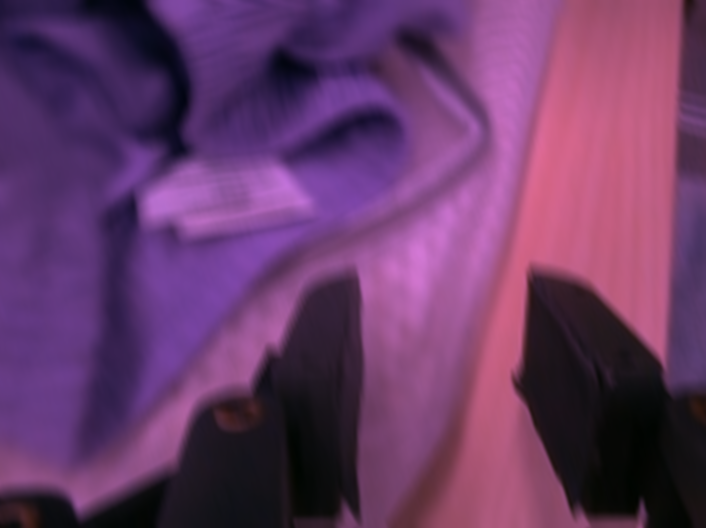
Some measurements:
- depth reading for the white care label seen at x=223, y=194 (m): 0.121
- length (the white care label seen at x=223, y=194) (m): 0.034
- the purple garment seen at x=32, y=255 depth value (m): 0.115
